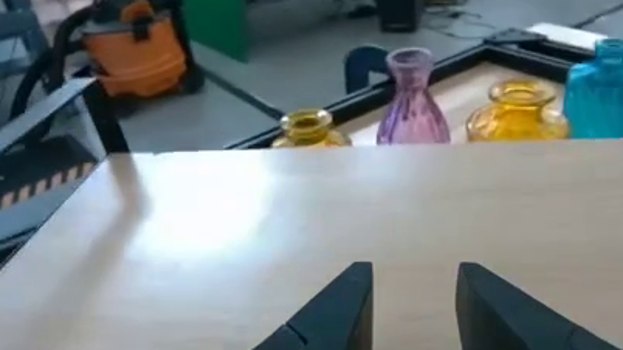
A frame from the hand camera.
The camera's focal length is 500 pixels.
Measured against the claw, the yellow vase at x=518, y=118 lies right.
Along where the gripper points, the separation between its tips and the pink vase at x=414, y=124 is 30 cm.
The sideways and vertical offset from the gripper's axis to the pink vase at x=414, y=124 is 2 cm to the right and 3 cm down.
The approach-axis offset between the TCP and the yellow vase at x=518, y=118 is 25 cm.
